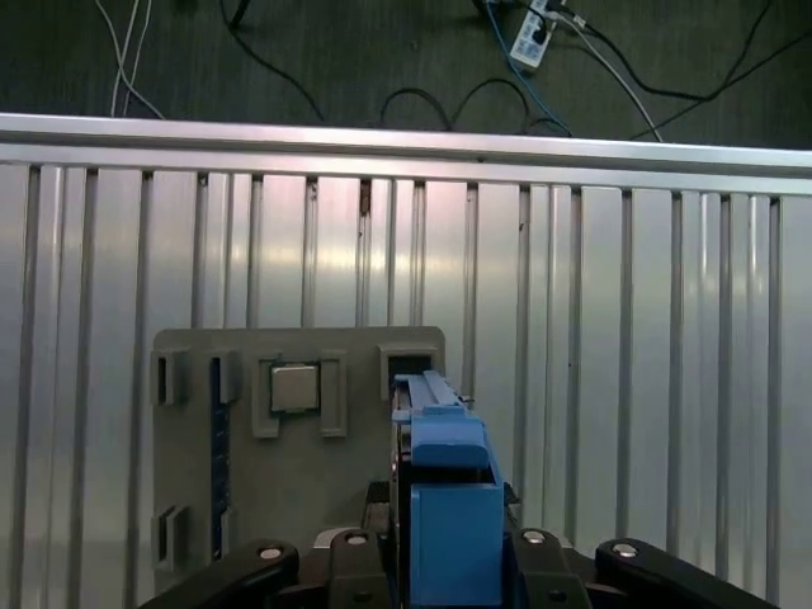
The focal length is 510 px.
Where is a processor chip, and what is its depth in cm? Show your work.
Pixel: (293, 386)
Edge pixels: (294, 364), (294, 412)
Apparent size = 412 - 364 = 48 px
Real size ≈ 3.4 cm
Distance = focal length · real size / apparent size = 510 · 3.4 / 48 = 36.1 cm
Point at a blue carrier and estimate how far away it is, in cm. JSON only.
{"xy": [447, 500], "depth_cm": 11.3}
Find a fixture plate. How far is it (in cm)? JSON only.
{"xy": [255, 509], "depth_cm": 35.5}
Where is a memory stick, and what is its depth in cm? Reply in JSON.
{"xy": [221, 443], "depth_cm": 34.9}
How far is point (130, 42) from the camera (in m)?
1.214
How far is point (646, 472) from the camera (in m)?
0.379
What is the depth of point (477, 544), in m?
0.112
